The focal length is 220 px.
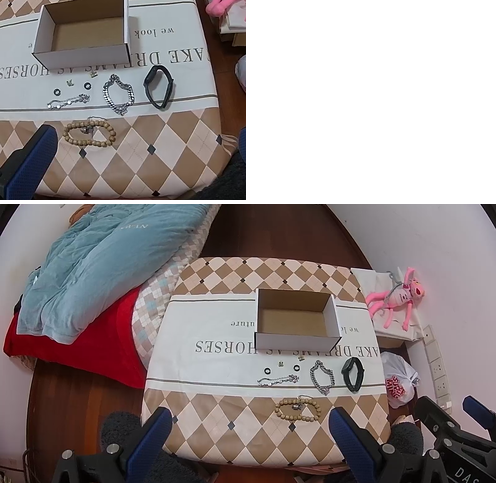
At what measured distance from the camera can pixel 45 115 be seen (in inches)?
16.01

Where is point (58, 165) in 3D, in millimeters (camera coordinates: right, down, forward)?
(-120, 124, 376)

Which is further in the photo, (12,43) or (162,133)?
(12,43)

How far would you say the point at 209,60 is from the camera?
400 millimetres

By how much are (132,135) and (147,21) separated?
243mm

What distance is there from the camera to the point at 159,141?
368mm

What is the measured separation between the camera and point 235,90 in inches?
31.93

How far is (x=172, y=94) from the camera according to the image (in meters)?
0.389

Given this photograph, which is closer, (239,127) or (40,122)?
(40,122)

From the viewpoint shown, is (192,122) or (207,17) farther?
(207,17)

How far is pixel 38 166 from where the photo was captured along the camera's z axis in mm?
93

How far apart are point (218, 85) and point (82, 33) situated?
62.0 centimetres

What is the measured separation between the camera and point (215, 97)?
37.8 centimetres

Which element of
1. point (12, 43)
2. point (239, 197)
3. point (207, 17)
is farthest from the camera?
point (207, 17)

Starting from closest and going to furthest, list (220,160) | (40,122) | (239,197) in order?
(239,197), (220,160), (40,122)

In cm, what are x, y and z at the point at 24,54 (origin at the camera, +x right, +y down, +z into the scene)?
(-23.0, -9.5, 45.5)

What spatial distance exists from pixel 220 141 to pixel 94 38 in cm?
32.3

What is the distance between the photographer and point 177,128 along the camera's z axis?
370 millimetres

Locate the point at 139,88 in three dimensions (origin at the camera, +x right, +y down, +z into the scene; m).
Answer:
(0.030, -0.021, 0.400)

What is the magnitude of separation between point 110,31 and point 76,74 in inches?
4.56

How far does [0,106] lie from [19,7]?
0.899ft

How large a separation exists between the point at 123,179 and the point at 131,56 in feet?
0.758

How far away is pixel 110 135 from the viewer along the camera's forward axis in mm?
379
